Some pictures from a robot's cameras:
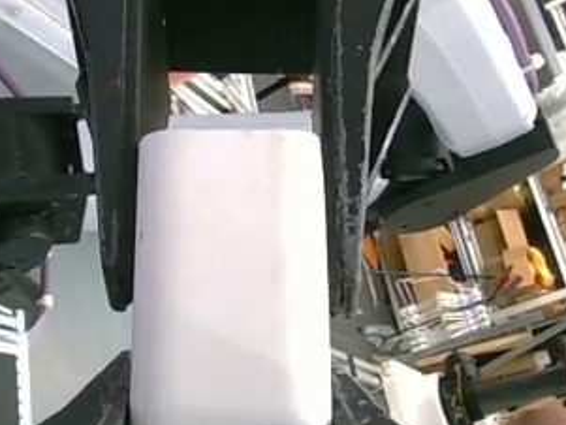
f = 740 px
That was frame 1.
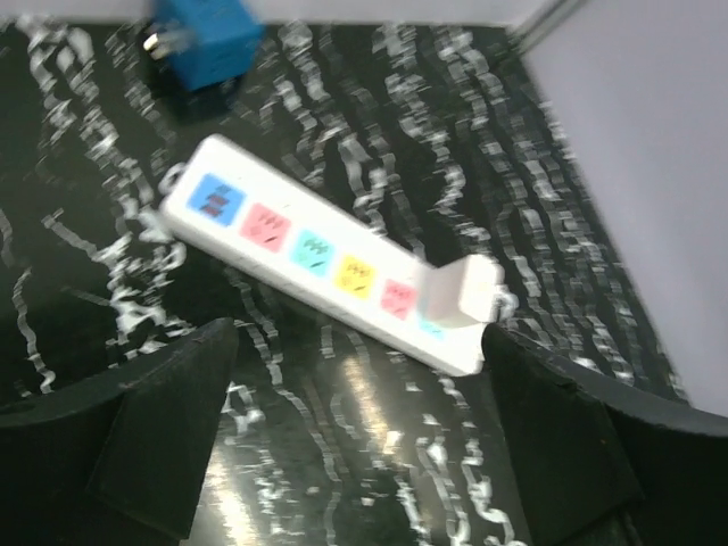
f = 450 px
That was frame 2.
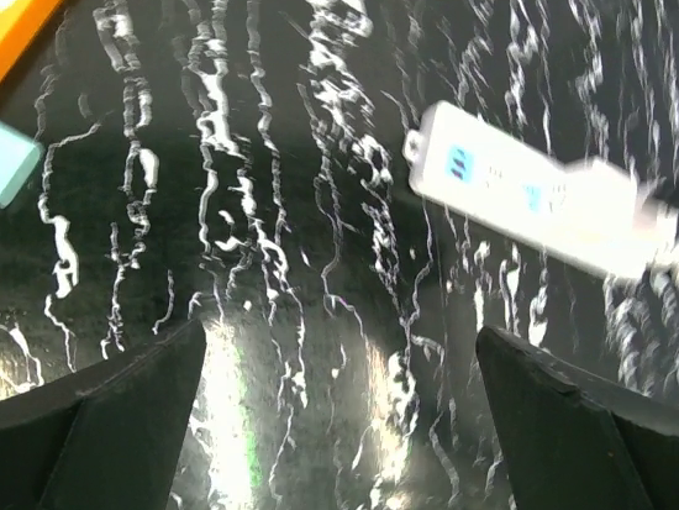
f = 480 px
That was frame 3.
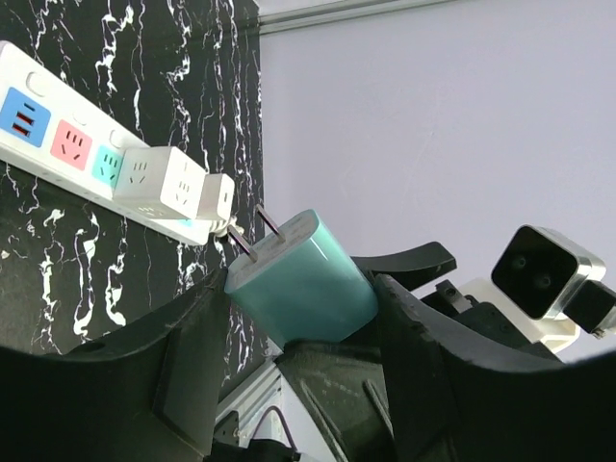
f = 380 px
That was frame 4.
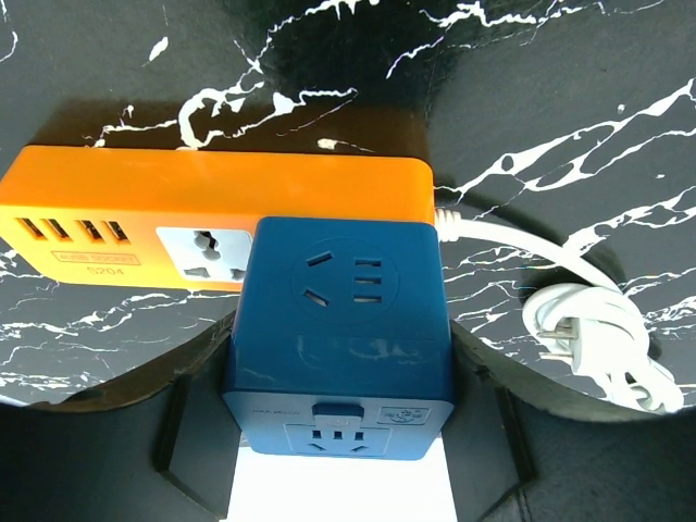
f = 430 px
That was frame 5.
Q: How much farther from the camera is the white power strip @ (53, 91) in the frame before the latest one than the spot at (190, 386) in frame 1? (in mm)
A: 202 mm
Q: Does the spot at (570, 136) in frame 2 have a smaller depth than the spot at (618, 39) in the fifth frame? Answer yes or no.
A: No
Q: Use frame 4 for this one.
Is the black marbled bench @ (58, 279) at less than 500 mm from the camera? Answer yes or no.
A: Yes
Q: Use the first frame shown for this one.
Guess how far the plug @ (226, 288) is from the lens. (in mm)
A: 112 mm
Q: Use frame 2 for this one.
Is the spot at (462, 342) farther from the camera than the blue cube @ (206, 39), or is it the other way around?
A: The spot at (462, 342)
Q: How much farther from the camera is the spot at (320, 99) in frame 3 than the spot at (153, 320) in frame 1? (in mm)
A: 297 mm
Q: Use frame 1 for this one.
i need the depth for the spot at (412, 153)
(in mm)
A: 478 mm
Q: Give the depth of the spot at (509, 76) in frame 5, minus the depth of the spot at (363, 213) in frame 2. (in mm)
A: -307 mm
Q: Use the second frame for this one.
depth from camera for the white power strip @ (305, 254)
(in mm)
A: 357 mm
